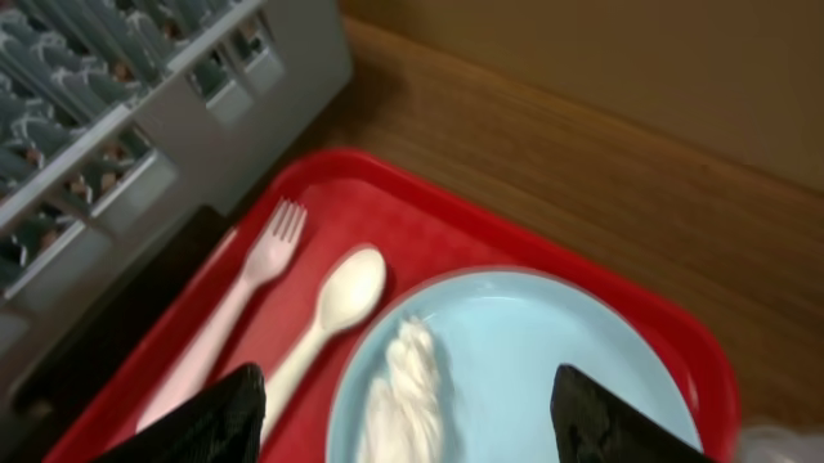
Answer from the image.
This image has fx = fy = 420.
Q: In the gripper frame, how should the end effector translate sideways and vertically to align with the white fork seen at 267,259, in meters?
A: 0.09 left, 0.05 down
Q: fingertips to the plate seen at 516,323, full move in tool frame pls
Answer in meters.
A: 0.06 right, 0.08 down, 0.13 forward
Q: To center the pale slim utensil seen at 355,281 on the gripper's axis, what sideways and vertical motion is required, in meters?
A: 0.03 left, 0.06 down
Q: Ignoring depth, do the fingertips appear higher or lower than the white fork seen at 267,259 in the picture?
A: Lower
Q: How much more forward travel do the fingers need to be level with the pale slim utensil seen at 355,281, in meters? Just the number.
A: 0.15
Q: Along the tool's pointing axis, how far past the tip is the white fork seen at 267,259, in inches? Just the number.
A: 6
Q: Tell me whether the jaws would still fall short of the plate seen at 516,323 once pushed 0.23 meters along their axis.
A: Nope
